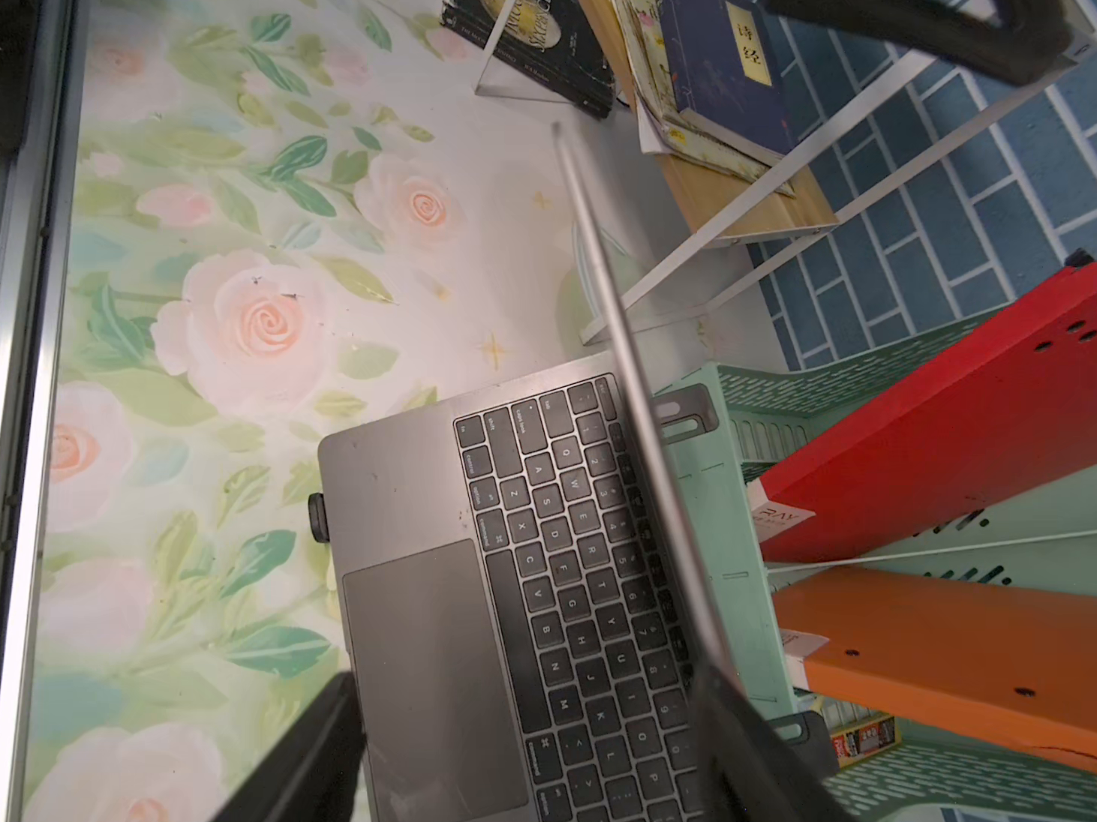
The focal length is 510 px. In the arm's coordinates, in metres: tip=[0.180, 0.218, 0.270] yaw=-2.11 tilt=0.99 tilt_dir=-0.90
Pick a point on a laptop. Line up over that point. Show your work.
Laptop: pixel (527, 610)
Where the gripper would land: (310, 660)
Gap right in the picture ~ 0.103 m
Gap up in the picture ~ 0.027 m
Picture right, in the arm's axes = (cos(yaw), sin(yaw)) = (cos(-2.11), sin(-2.11)) = (-0.513, -0.858)
Picture up, in the arm's axes = (-sin(yaw), cos(yaw)) = (0.858, -0.513)
Move = gap right * picture right + gap up * picture up = 0.103 * (-0.513, -0.858) + 0.027 * (0.858, -0.513) = (-0.030, -0.102) m
New position = tip + move = (0.180, 0.218) + (-0.030, -0.102) = (0.150, 0.116) m
Length of the move = sqrt((-0.030)**2 + (-0.102)**2) = 0.106 m
Lined up before moving (within 0.02 m)? 0.106 >= 0.02, so no
